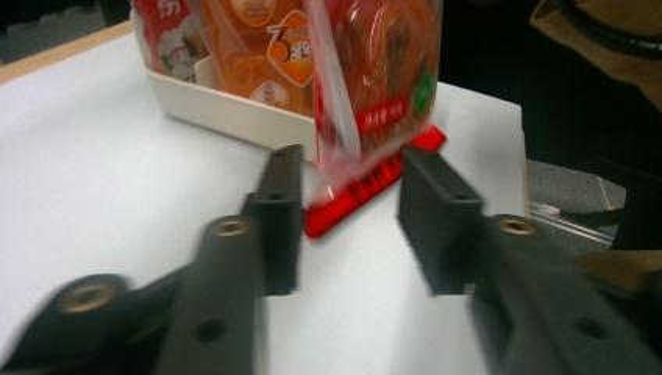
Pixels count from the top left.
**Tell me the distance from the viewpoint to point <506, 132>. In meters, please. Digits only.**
0.375

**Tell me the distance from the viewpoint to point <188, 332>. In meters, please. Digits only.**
0.050

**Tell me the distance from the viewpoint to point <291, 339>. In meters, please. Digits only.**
0.193

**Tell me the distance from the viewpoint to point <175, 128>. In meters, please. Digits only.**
0.317

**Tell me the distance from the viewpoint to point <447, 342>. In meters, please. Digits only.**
0.202

